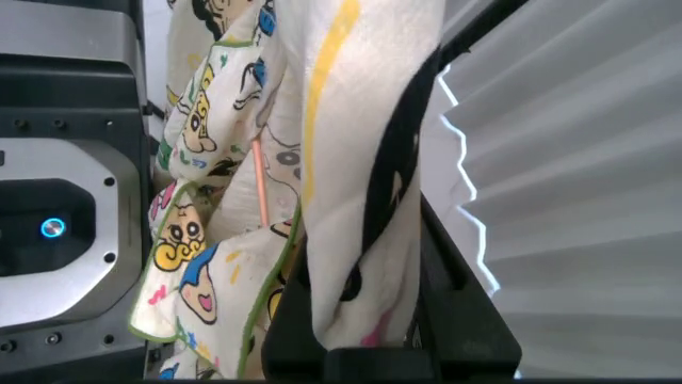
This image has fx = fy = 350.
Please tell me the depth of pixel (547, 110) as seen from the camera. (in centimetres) I'd estimate 117.6 centimetres.
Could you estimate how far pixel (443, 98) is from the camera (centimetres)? The depth is 154.4 centimetres.
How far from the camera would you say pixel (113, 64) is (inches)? Estimated at 11.9 inches.
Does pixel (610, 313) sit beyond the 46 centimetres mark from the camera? yes
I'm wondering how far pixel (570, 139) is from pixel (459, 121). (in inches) Somewhere around 18.5 inches.
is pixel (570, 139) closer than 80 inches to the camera yes
